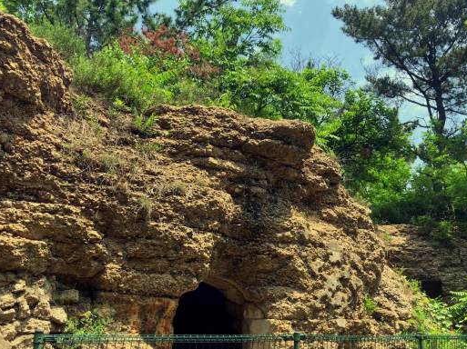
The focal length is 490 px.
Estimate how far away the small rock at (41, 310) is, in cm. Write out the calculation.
Edges: (29, 308), (51, 308)
Actual size ≈ 31.1 cm
Size in the image = 51 - 29 = 22 px
Depth = focal length * actual size / size in the image = 490 * 31.1 / 22 = 692.7 cm
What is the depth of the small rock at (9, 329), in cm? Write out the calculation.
Edges: (0, 329), (18, 329)
Actual size ≈ 26.1 cm
Size in the image = 18 - 0 = 18 px
Depth = focal length * actual size / size in the image = 490 * 26.1 / 18 = 710.5 cm
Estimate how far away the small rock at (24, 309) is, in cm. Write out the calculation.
Edges: (22, 297), (26, 318)
Actual size ≈ 30.8 cm
Size in the image = sqrt((26 - 22)^2 + (318 - 297)^2) = 21 px
Depth = focal length * actual size / size in the image = 490 * 30.8 / 21 = 718.7 cm
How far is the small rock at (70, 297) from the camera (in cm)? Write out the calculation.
Edges: (58, 296), (79, 296)
Actual size ≈ 33.6 cm
Size in the image = 79 - 58 = 21 px
Depth = focal length * actual size / size in the image = 490 * 33.6 / 21 = 784.0 cm
